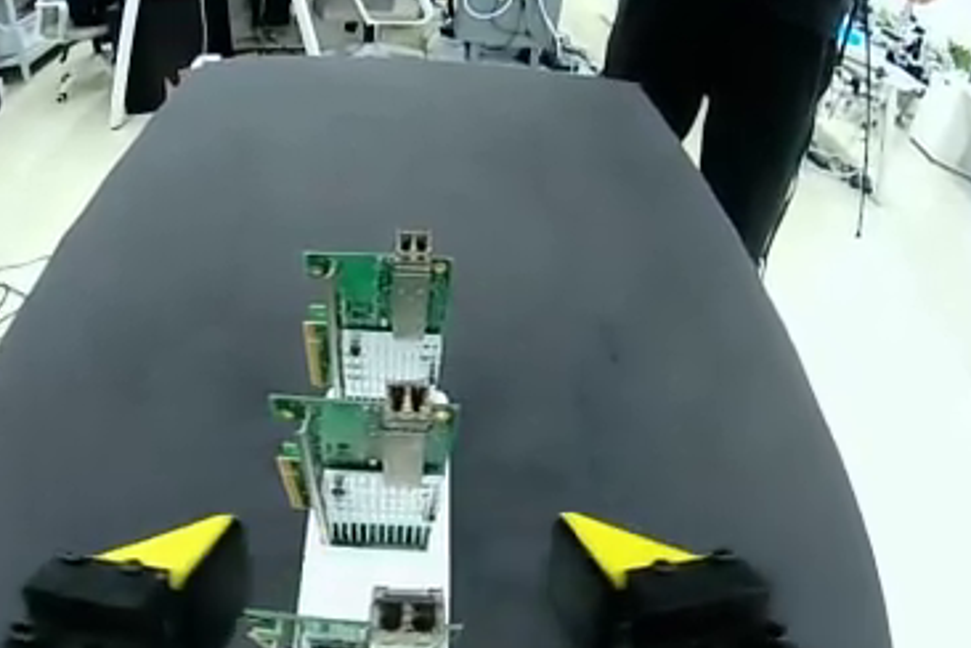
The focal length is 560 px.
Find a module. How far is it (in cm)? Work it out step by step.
Position in the image: (375, 335)
Opposite edges: (309, 314), (447, 314)
Apparent size = 447 - 309 = 138 px
Real size ≈ 6.5 cm
Depth = focal length * real size / apparent size = 560 * 6.5 / 138 = 26.4 cm
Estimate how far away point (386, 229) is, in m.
0.485
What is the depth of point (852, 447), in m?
1.228
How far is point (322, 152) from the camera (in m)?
0.570
